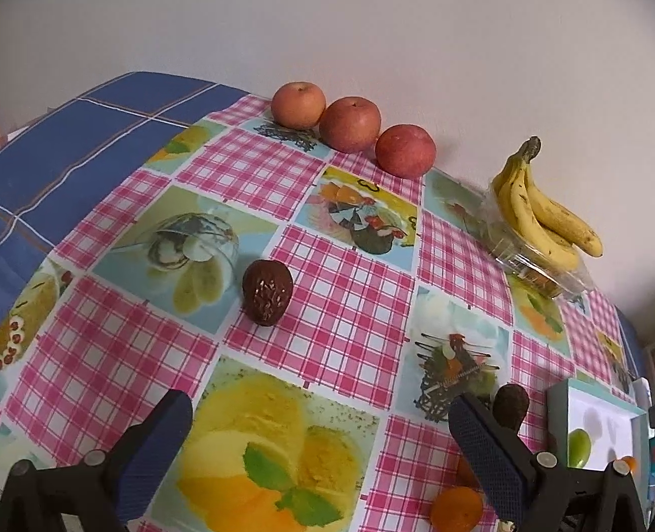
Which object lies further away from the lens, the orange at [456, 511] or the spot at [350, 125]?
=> That would be the spot at [350, 125].
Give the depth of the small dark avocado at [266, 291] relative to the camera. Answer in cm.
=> 19.2 cm.
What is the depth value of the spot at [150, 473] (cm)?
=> Approximately 6.3 cm.
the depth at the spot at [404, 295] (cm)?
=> I'd say 25.7 cm.
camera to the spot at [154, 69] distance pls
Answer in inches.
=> 16.7 in or so.
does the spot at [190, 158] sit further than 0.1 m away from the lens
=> Yes
